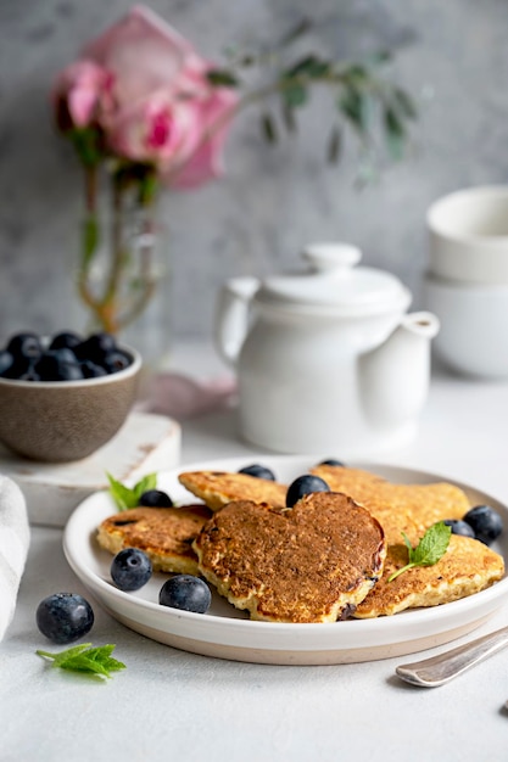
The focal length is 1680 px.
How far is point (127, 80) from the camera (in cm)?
122.1
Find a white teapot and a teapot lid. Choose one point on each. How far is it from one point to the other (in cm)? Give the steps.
White teapot: pixel (327, 356), depth: about 104.8 cm
Teapot lid: pixel (335, 284), depth: about 106.5 cm
Difference in the image plane: about 4.6 cm
Depth difference = 106.5 - 104.8 = 1.7 cm
Straight-line distance = sqrt(difference in the image plane^2 + depth difference^2) = sqrt(4.6^2 + 1.7^2) = 4.9 cm
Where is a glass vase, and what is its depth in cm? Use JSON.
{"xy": [127, 276], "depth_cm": 124.3}
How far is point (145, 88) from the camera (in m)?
1.22
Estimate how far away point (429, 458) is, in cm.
107.1
